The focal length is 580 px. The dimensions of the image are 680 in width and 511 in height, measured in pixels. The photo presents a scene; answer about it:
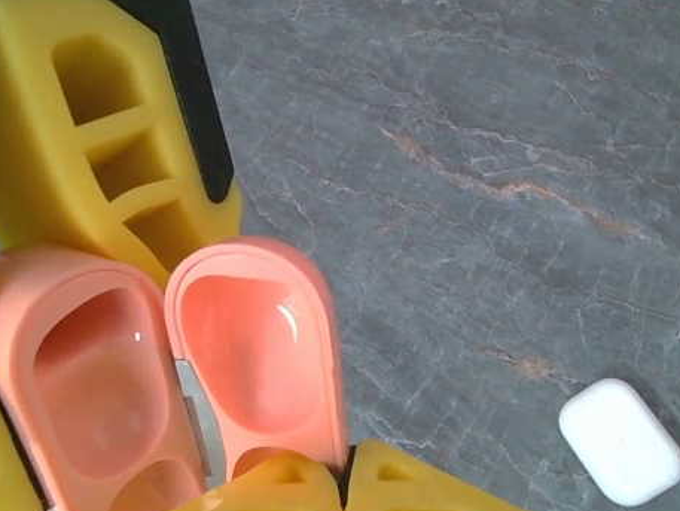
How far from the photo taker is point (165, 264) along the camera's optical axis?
92mm

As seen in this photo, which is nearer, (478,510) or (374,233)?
(478,510)

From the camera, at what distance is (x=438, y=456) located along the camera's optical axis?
0.327 metres

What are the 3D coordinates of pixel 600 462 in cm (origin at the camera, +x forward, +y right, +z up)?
(29.2, 13.2, -10.5)

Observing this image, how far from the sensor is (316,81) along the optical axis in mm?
430

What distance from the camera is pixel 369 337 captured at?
1.174 feet

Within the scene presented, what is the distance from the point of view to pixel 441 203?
1.236 ft

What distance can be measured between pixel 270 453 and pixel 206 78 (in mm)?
57

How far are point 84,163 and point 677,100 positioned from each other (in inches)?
15.43

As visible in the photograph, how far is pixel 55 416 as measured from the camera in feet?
0.244

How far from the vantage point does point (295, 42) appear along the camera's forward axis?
0.446 meters

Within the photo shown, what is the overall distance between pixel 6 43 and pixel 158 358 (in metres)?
0.044

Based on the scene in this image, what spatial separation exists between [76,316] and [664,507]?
0.322 m

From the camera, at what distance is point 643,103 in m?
0.370

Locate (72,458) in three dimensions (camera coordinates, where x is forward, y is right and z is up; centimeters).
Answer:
(7.6, -3.5, -2.6)

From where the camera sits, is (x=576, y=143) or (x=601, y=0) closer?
(x=576, y=143)

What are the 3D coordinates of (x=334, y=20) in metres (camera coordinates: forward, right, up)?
(0.446, -0.005, 0.181)

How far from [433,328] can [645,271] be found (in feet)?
0.418

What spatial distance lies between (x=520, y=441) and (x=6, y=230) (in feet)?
0.967

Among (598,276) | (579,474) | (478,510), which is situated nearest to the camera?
(478,510)

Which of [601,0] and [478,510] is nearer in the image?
[478,510]

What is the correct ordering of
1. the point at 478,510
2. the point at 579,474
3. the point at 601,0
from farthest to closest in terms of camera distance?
1. the point at 601,0
2. the point at 579,474
3. the point at 478,510

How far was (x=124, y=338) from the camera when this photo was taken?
0.080 m
